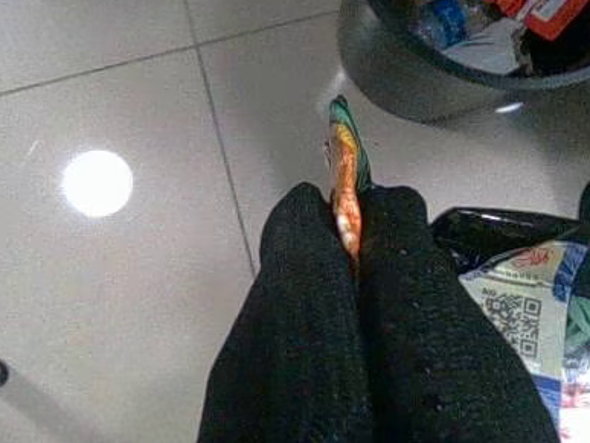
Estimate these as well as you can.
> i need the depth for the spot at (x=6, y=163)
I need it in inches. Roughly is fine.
25
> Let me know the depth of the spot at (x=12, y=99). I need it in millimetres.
632
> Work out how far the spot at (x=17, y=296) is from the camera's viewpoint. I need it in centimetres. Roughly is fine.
63
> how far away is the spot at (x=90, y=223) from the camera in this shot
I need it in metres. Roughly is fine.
0.64
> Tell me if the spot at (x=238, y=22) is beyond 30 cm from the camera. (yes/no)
Yes.
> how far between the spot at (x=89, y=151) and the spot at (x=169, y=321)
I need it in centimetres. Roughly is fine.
19
